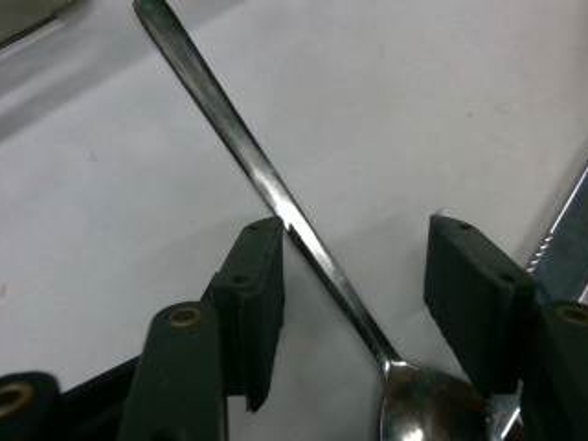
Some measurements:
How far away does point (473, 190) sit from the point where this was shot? 11.0 centimetres
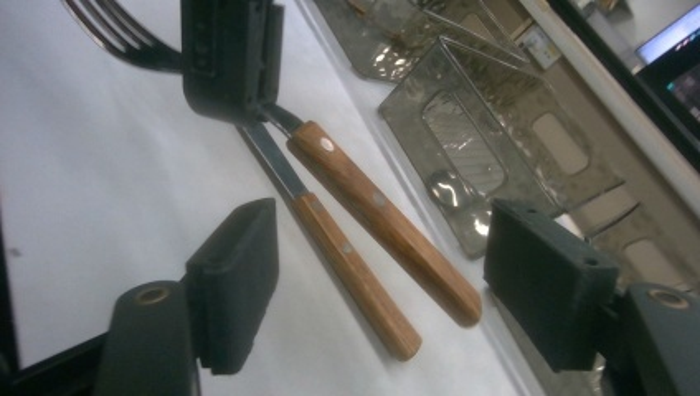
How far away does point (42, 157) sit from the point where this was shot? 13.6 centimetres
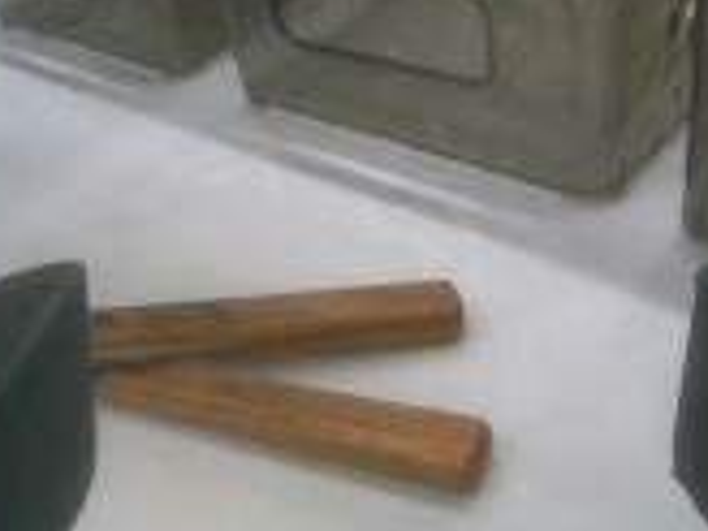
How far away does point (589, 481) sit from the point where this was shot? 20.2 centimetres
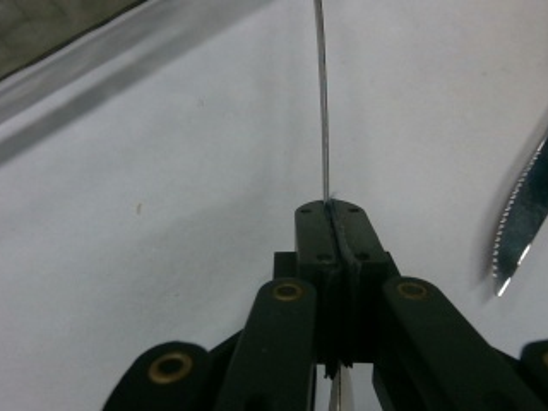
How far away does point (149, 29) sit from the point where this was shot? 13.9 centimetres
